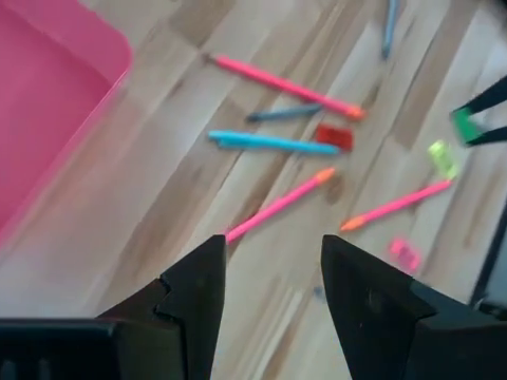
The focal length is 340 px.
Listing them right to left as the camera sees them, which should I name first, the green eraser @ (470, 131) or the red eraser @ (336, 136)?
the green eraser
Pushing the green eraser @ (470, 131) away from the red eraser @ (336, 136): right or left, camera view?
right
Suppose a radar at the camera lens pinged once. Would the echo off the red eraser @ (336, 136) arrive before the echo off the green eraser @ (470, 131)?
no
